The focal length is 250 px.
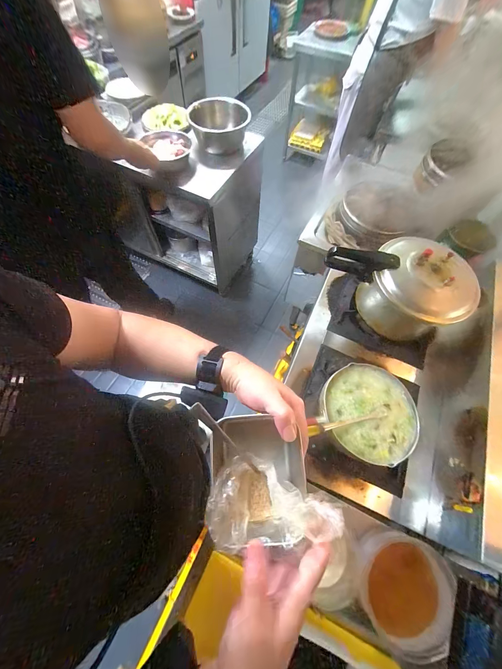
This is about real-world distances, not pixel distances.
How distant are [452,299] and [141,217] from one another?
4.643 ft

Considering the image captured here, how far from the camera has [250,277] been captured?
5.501 feet

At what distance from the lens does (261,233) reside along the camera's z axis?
1.763m

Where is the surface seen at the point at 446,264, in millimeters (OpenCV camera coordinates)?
(467, -167, 604)

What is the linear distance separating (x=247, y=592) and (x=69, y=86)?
87.0 cm

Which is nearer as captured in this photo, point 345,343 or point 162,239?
point 345,343

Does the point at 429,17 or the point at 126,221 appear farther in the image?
the point at 126,221

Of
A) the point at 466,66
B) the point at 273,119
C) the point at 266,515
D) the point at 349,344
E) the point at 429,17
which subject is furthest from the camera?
the point at 273,119

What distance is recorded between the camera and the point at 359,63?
1.075 m

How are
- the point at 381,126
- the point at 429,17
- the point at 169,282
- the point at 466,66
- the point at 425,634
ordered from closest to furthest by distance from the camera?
the point at 425,634
the point at 429,17
the point at 466,66
the point at 381,126
the point at 169,282

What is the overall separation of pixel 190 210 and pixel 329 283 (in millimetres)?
810

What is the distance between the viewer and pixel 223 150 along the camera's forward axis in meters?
1.039

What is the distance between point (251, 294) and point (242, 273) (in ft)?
0.499

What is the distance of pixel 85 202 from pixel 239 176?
0.869 m

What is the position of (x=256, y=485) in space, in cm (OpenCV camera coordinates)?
(0.7, 19.5, 32.5)

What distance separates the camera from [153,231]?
4.651ft

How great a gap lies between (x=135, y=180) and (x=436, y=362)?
1.397m

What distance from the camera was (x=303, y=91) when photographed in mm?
1689

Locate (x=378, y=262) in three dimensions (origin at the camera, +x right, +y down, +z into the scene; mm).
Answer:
(316, -180, 625)

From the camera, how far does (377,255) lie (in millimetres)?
616

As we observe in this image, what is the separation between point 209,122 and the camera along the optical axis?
42.18 inches

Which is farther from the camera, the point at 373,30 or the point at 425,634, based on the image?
the point at 373,30

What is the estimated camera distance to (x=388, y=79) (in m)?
1.090
